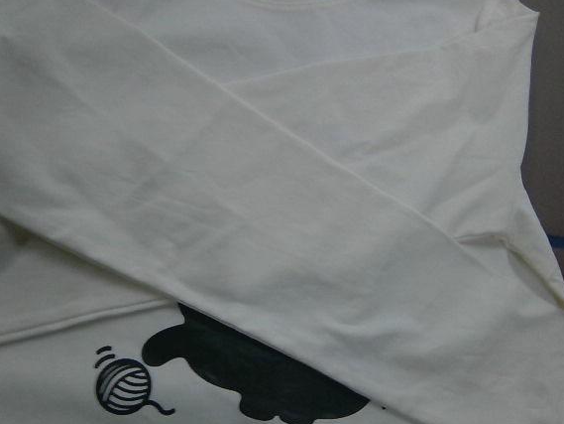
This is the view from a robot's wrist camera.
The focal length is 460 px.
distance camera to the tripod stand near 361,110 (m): Can't see any tripod stand.
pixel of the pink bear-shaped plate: Pink bear-shaped plate not visible.
